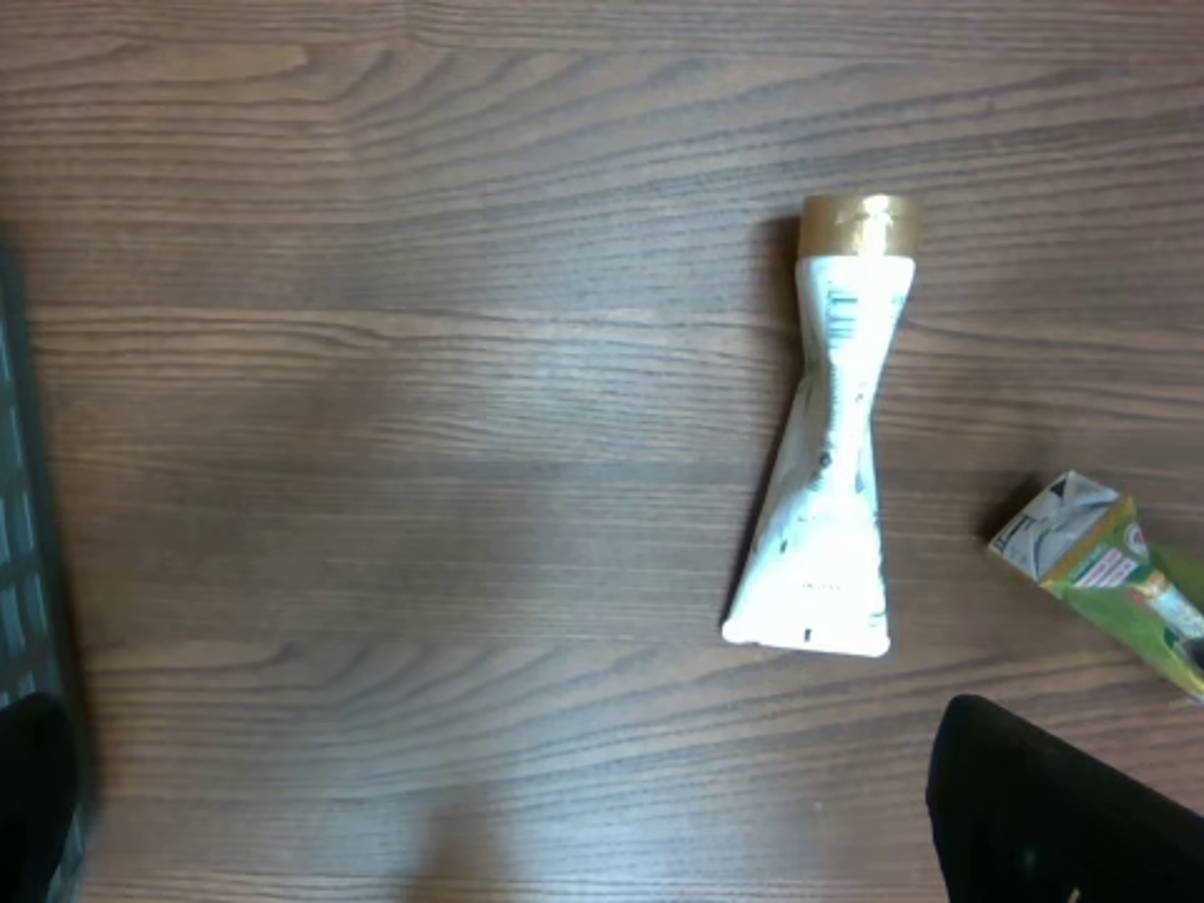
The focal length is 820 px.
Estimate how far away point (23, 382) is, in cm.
37.6
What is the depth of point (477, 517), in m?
0.398
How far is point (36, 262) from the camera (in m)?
0.388
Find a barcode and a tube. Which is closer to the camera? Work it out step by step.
Barcode: at (841, 302), depth ≈ 33.7 cm
Tube: at (806, 603), depth ≈ 37.8 cm
Depths: 33.7 < 37.8
Closer: barcode
